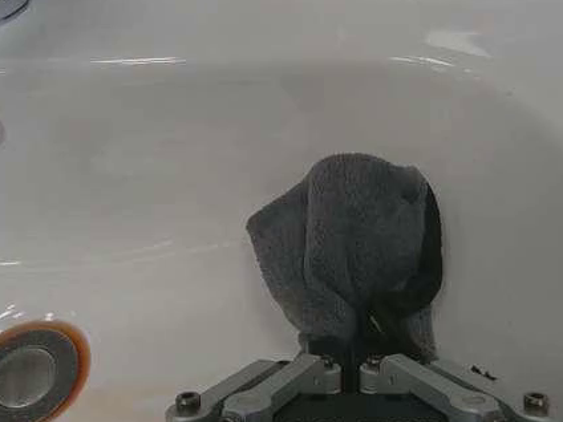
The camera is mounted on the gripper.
Prompt: I'd like the distance from the camera to the spot at pixel (231, 165). [cm] Use a full sentence.
Response: The estimated depth of the spot at pixel (231, 165) from the camera is 27.0 centimetres.

Prompt: Report the depth value at the spot at pixel (98, 136). [cm] Use a full sentence.
Response: From the viewpoint of this photo, the spot at pixel (98, 136) is 26.6 centimetres away.

Prompt: How far apart are the spot at pixel (251, 27) and the spot at pixel (198, 89) in real space, point to point in cm? Use a full sentence.
Response: The estimated distance from the spot at pixel (198, 89) to the spot at pixel (251, 27) is 4.1 centimetres.

Prompt: what depth is the spot at pixel (364, 37) at
[cm] Use a full sentence.
Response: The depth of the spot at pixel (364, 37) is 24.5 centimetres.

